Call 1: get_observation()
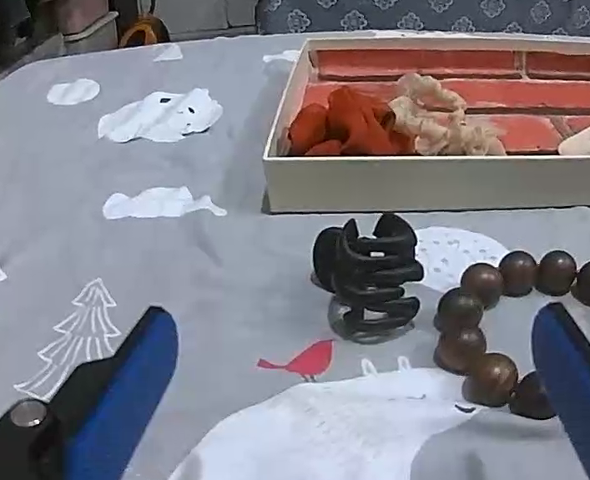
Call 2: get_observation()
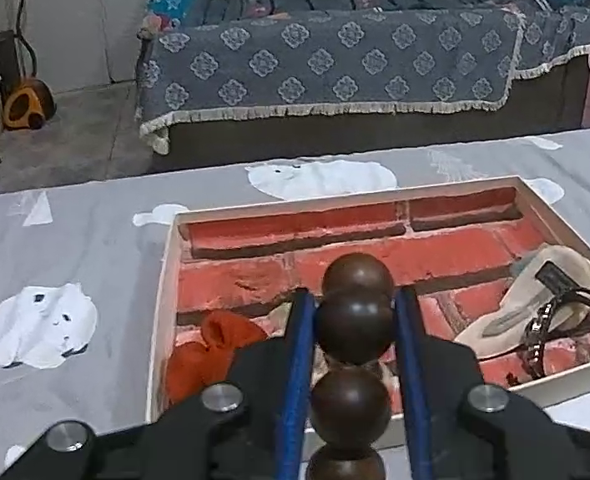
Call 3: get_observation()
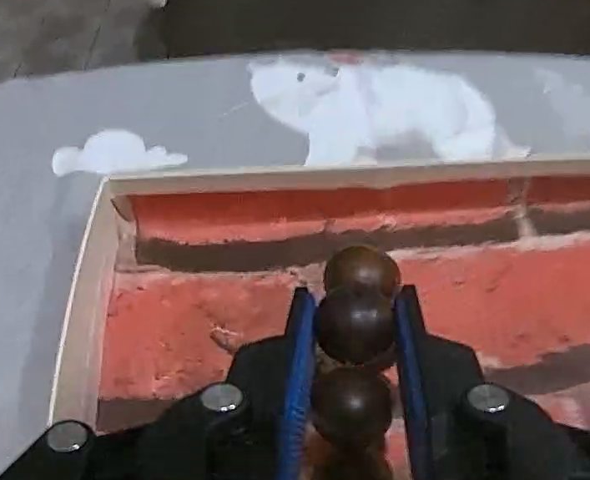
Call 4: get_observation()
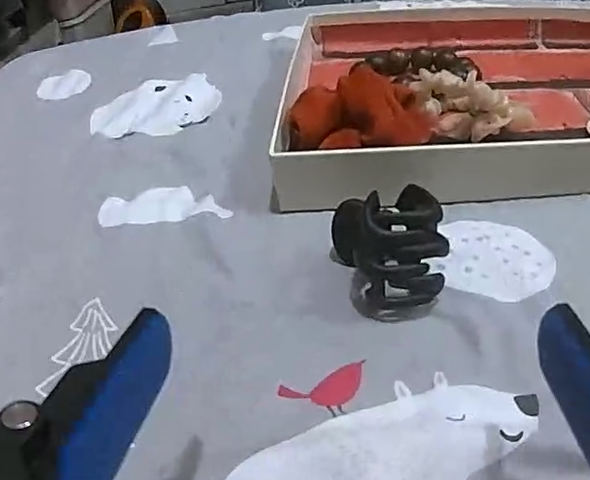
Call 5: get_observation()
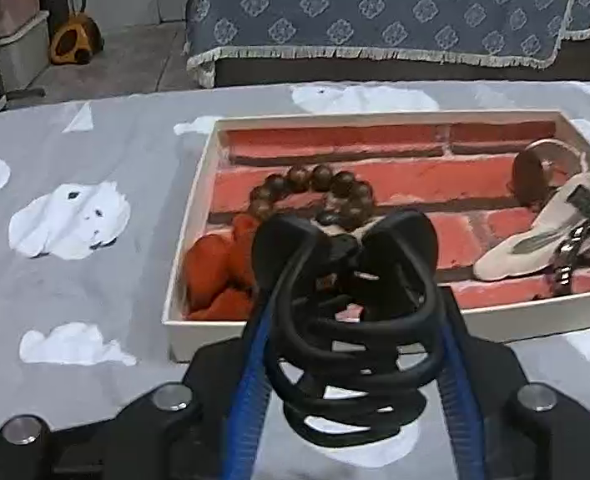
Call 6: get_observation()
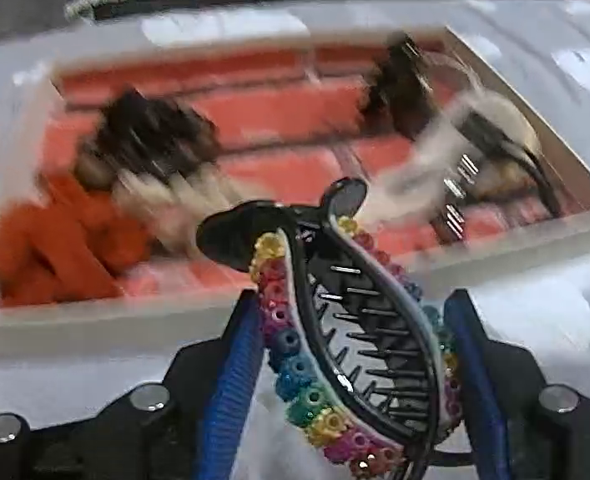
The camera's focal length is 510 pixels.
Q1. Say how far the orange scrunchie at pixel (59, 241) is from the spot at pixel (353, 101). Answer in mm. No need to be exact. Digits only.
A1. 234

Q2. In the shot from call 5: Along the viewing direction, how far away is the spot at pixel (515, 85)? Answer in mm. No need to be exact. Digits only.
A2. 559

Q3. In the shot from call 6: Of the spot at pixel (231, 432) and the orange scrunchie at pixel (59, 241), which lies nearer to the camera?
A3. spot at pixel (231, 432)

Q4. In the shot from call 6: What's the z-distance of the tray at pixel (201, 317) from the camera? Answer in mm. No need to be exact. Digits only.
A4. 209

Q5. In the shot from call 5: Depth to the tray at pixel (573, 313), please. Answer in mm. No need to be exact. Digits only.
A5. 267

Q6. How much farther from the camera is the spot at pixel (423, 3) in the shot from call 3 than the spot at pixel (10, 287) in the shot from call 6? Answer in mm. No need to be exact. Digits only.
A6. 1100

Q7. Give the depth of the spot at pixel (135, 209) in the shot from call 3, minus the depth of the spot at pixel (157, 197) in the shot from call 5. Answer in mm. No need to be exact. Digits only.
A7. -169

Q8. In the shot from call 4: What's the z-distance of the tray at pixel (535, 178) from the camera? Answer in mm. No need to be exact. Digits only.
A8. 235

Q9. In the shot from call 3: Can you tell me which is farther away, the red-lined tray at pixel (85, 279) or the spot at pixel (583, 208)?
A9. spot at pixel (583, 208)

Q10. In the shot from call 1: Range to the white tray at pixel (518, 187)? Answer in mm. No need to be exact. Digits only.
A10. 261

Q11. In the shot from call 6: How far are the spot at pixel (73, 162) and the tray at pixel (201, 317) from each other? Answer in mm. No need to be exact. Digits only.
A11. 145

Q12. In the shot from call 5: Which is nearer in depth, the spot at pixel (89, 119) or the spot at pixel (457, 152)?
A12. spot at pixel (457, 152)

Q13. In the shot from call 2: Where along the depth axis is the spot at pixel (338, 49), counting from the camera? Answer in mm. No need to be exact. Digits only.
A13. 1497

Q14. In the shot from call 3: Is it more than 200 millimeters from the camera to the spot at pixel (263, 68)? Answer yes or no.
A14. Yes

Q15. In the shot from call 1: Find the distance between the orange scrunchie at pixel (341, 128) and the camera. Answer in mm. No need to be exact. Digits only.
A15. 280

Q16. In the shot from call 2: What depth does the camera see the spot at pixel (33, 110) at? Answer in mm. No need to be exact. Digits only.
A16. 2735

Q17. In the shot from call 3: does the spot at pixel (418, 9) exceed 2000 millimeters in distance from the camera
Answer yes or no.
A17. No

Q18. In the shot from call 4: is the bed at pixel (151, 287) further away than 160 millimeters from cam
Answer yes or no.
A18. Yes

